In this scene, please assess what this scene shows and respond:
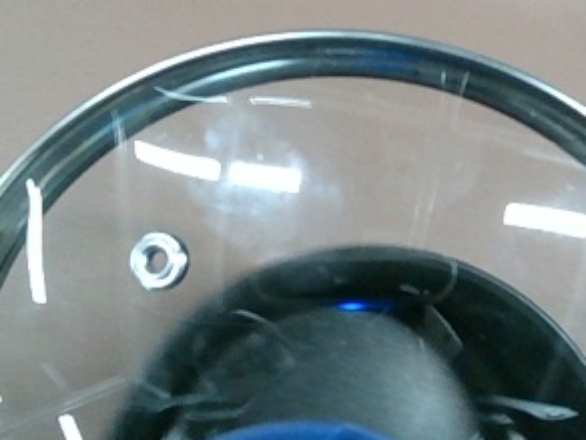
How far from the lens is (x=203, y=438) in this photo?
0.176 metres

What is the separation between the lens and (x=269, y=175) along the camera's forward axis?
8.06 inches

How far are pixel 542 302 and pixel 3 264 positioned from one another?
0.487ft

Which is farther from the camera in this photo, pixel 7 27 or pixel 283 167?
pixel 7 27

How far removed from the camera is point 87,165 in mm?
185

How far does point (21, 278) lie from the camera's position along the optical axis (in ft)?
0.615

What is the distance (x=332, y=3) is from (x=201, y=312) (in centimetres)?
20.9

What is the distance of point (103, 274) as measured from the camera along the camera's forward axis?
0.198 m

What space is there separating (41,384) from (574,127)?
146mm

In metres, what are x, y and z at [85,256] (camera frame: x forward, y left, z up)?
(0.193, 0.049, -0.009)

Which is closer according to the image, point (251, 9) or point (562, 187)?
point (562, 187)

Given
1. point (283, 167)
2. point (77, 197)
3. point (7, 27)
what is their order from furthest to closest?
1. point (7, 27)
2. point (283, 167)
3. point (77, 197)

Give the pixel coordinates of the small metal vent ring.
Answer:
(157, 260)

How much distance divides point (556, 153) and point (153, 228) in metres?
0.105

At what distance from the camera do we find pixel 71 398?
197 millimetres

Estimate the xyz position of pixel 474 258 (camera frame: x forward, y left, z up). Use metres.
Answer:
(0.223, -0.053, -0.011)

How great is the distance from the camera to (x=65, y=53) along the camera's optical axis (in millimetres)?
349

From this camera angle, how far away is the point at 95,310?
0.200m
